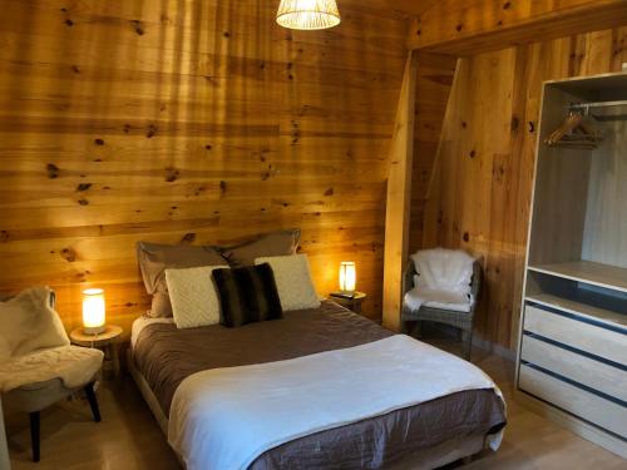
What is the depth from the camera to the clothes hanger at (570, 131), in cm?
294.9
